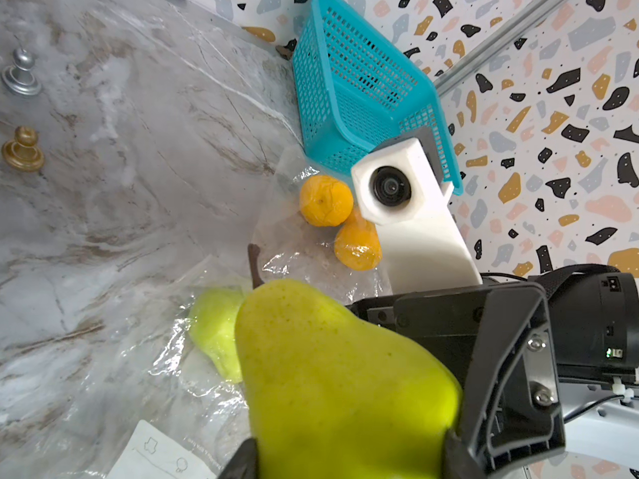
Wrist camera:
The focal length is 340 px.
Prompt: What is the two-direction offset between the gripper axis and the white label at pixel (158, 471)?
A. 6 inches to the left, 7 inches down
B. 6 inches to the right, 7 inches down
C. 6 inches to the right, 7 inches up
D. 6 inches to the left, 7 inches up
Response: A

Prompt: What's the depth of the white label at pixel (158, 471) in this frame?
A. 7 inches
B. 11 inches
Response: B

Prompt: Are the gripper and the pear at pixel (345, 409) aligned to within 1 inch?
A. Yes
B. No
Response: A

